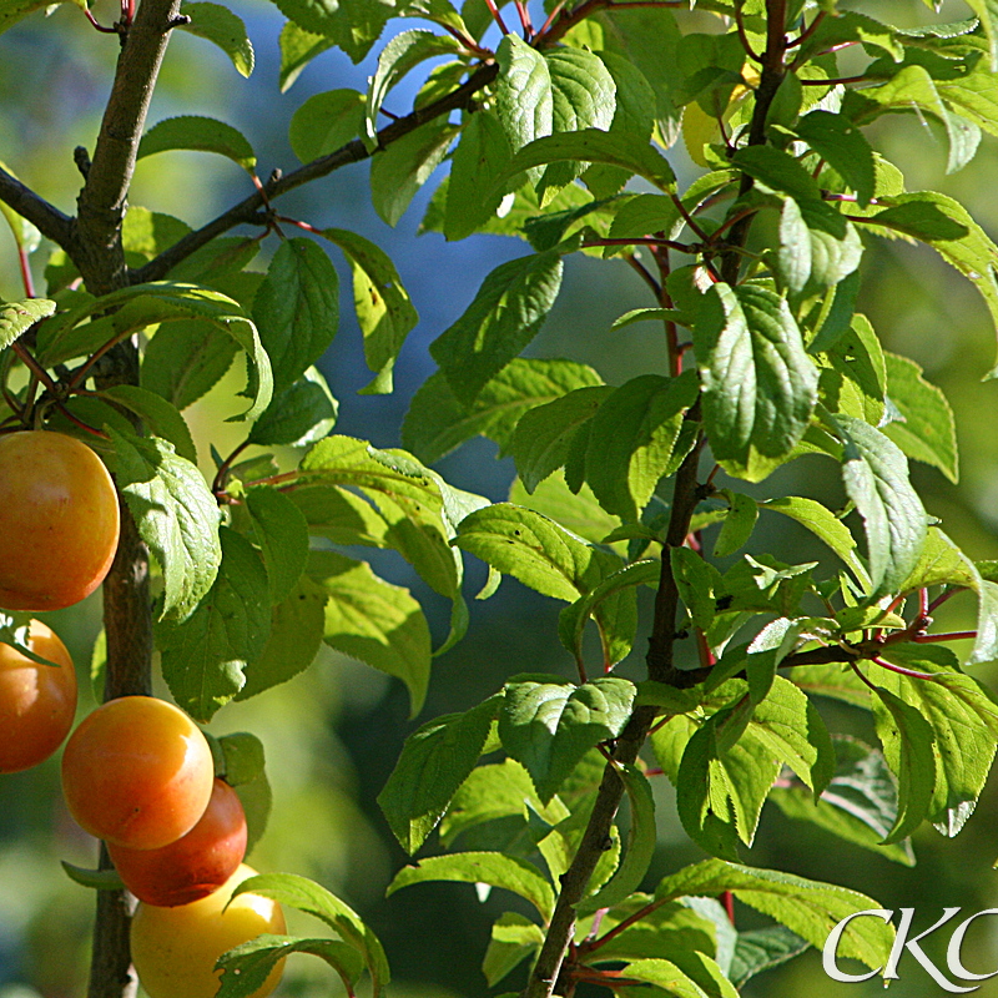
Query: Find which of the tree branch at (x=310, y=174) and the spot at (x=734, y=434) lies farther from the camera. Tell me briefly.
Result: The tree branch at (x=310, y=174) is the more distant one.
Query: What distance separates the ripe fruit at (x=33, y=523) from the camera? Tell me briefly.
Result: About 41.6 cm.
Query: farther from camera: the spot at (x=756, y=584) or the spot at (x=15, y=683)? Tell me briefly.
Result: The spot at (x=15, y=683) is further.
Query: Not the pixel distance, the real one: how far is the serrated leaf at (x=792, y=905) from the tree branch at (x=310, y=174)? Tell me briefly.
Result: That's roughly 20.3 cm.
